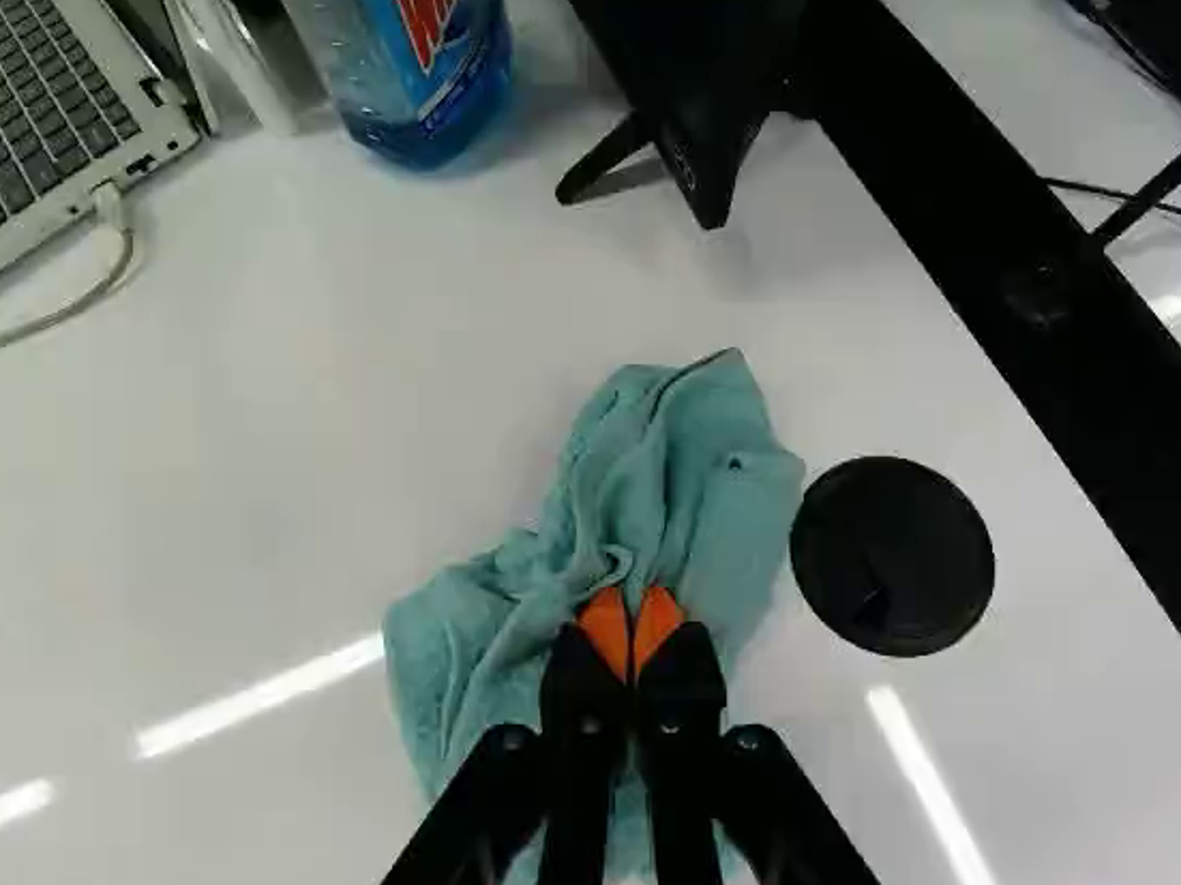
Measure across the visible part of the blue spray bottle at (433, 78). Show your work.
True size ≈ 9.5 cm
Opposite edges: (324, 78), (509, 78)
Apparent size = 509 − 324 = 185 px
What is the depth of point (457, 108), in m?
0.263
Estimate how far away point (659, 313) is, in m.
0.262
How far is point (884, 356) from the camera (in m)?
0.256
